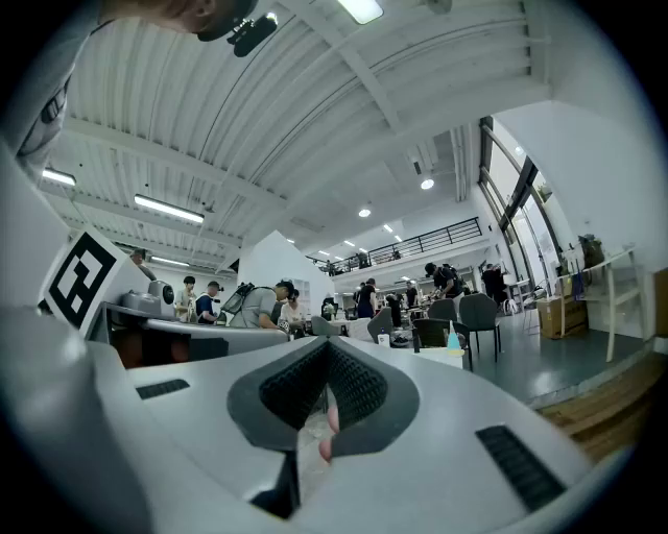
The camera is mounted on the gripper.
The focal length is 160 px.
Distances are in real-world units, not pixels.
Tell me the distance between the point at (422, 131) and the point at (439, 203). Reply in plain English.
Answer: The distance of the point at (422, 131) from the point at (439, 203) is about 6.17 meters.
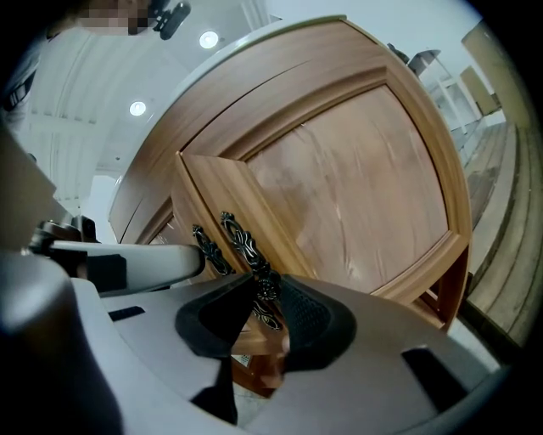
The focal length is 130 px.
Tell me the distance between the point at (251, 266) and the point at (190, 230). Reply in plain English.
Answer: The distance of the point at (251, 266) from the point at (190, 230) is about 0.07 meters.
